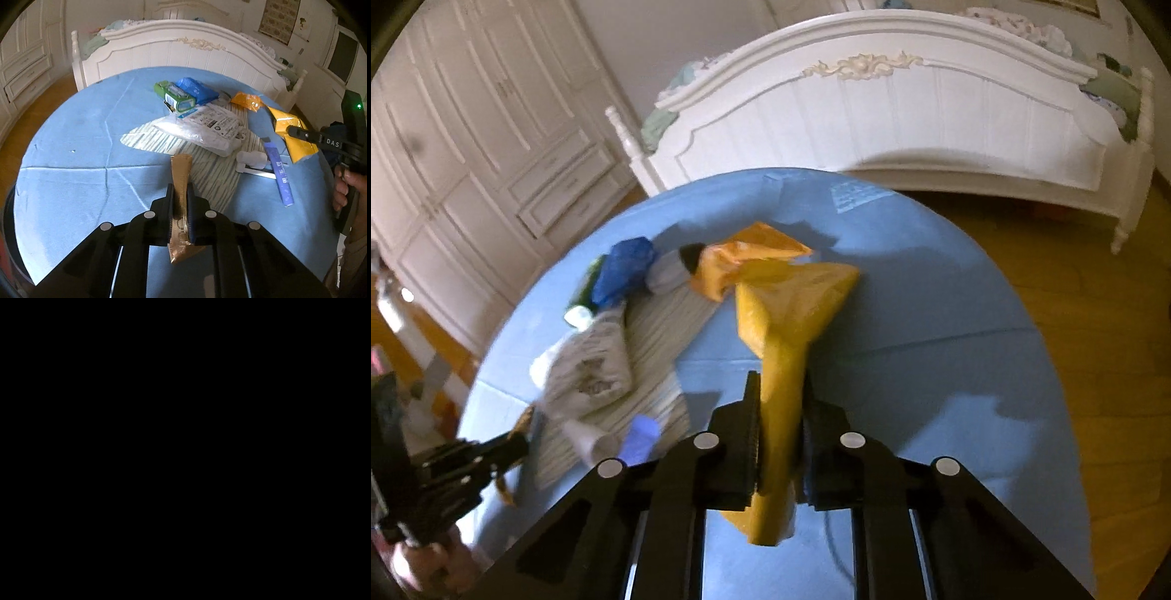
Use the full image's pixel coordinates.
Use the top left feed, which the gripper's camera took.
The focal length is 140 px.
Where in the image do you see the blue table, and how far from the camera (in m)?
(69, 183), 0.112 m

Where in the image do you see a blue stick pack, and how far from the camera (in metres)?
(281, 174), 0.151 metres

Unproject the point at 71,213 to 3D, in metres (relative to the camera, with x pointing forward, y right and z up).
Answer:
(0.096, -0.104, -0.059)

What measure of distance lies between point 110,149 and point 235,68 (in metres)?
1.03

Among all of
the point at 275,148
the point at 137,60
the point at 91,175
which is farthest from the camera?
the point at 137,60

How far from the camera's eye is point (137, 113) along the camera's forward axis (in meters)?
0.19

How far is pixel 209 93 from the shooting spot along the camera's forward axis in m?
0.21

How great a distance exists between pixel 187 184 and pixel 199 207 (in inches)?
1.34

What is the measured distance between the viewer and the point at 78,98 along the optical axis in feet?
0.62

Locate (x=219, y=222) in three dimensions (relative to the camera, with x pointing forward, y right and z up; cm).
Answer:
(7.1, 2.3, -4.0)

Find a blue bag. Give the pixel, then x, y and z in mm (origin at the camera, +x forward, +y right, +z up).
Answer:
[197, 89], at (211, 29, 101)

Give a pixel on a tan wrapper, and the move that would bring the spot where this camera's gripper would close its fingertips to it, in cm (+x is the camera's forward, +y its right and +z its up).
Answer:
(181,170), offset (0.1, 0.1, 1.8)

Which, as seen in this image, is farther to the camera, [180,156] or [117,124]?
[117,124]

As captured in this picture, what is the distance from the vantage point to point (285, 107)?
3.377 feet

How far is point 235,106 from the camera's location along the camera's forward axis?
24.6 centimetres

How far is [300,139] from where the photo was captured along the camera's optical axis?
0.19m

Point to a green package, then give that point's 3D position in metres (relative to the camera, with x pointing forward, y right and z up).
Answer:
(176, 96), at (0.194, -0.004, 0.081)

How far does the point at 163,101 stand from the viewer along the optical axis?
21.7cm

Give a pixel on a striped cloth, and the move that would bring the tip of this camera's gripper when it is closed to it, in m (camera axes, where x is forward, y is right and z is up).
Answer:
(213, 181), offset (0.016, 0.036, 0.004)

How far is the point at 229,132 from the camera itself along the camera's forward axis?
17.5 cm

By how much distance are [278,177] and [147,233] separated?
0.560 feet

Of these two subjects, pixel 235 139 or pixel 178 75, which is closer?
pixel 235 139

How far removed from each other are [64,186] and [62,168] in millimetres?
24
